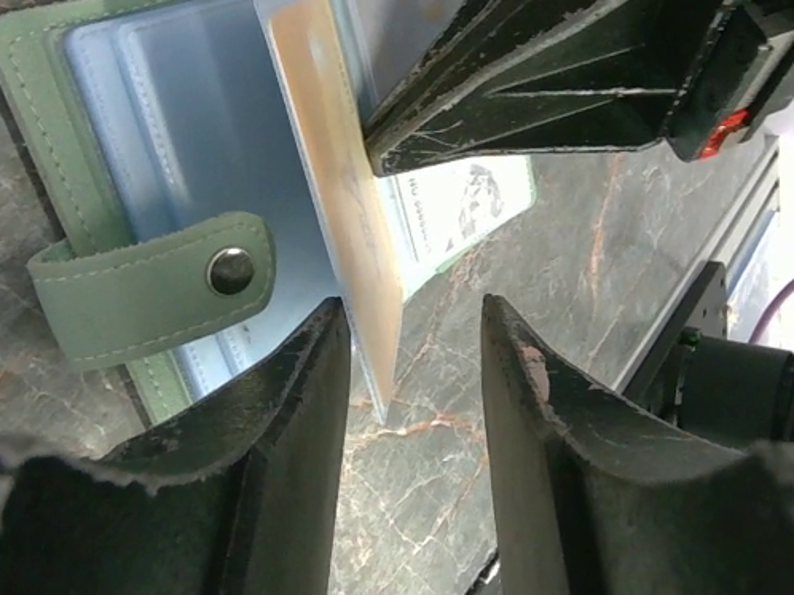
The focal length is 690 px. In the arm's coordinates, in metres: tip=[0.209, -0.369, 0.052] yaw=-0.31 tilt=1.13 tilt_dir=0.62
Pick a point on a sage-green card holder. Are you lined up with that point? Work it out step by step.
Sage-green card holder: pixel (136, 297)
Going straight down, the gripper lands at: (281, 293)
Gap right in the picture ≈ -0.050 m
Gap up in the picture ≈ 0.009 m
Picture right, in the arm's axes = (cos(yaw), sin(yaw)) = (cos(-0.31), sin(-0.31)) = (0.952, -0.305)
Picture up, in the arm's axes = (-sin(yaw), cos(yaw)) = (0.305, 0.952)
Move = gap right * picture right + gap up * picture up = -0.050 * (0.952, -0.305) + 0.009 * (0.305, 0.952) = (-0.045, 0.024) m
Target = tip + move = (0.209, -0.369) + (-0.045, 0.024) = (0.164, -0.345) m
Length of the move = sqrt((-0.045)^2 + 0.024^2) = 0.051 m
Lined up (within 0.02 m)? 0.051 >= 0.02, so no
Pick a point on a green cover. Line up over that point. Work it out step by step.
Green cover: pixel (24, 34)
Going straight down, the gripper lands at: (281, 293)
Gap right in the picture ≈ -0.061 m
Gap up in the picture ≈ 0.056 m
Picture right, in the arm's axes = (cos(yaw), sin(yaw)) = (cos(-0.31), sin(-0.31)) = (0.952, -0.305)
Picture up, in the arm's axes = (-sin(yaw), cos(yaw)) = (0.305, 0.952)
Move = gap right * picture right + gap up * picture up = -0.061 * (0.952, -0.305) + 0.056 * (0.305, 0.952) = (-0.041, 0.072) m
Target = tip + move = (0.209, -0.369) + (-0.041, 0.072) = (0.168, -0.297) m
Length of the move = sqrt((-0.041)^2 + 0.072^2) = 0.083 m
Lined up before moving (within 0.02 m)? 0.083 >= 0.02, so no
